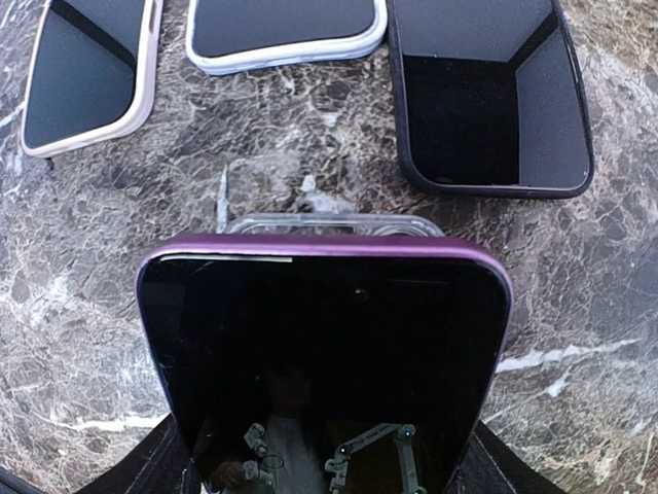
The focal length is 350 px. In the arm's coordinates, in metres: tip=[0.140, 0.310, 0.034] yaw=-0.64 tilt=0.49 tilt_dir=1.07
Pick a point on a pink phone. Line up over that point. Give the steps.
Pink phone: pixel (325, 364)
Going straight down, the gripper lands at: (320, 426)
Offset right in the picture: about 0.004 m
Offset up in the picture: about 0.029 m
Picture right, in the arm's axes = (cos(yaw), sin(yaw)) = (cos(-0.64), sin(-0.64)) = (0.802, -0.597)
Picture up, in the arm's axes = (-sin(yaw), cos(yaw)) = (0.597, 0.802)
Move = offset right * picture right + offset up * picture up = 0.004 * (0.802, -0.597) + 0.029 * (0.597, 0.802) = (0.021, 0.021) m
Goal = tip + move = (0.140, 0.310) + (0.021, 0.021) = (0.161, 0.331) m
Length of the move = sqrt(0.021^2 + 0.021^2) = 0.030 m
Already lined up (within 0.02 m)? 0.030 >= 0.02, so no
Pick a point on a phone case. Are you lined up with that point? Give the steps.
Phone case: pixel (270, 43)
Going straight down, the gripper lands at: (320, 426)
Offset right in the picture: about -0.018 m
Offset up in the picture: about 0.124 m
Picture right, in the arm's axes = (cos(yaw), sin(yaw)) = (cos(-0.64), sin(-0.64)) = (0.802, -0.597)
Picture up, in the arm's axes = (-sin(yaw), cos(yaw)) = (0.597, 0.802)
Move = offset right * picture right + offset up * picture up = -0.018 * (0.802, -0.597) + 0.124 * (0.597, 0.802) = (0.060, 0.110) m
Goal = tip + move = (0.140, 0.310) + (0.060, 0.110) = (0.200, 0.420) m
Length of the move = sqrt(0.060^2 + 0.110^2) = 0.125 m
Lined up (within 0.02 m)? 0.125 >= 0.02, so no
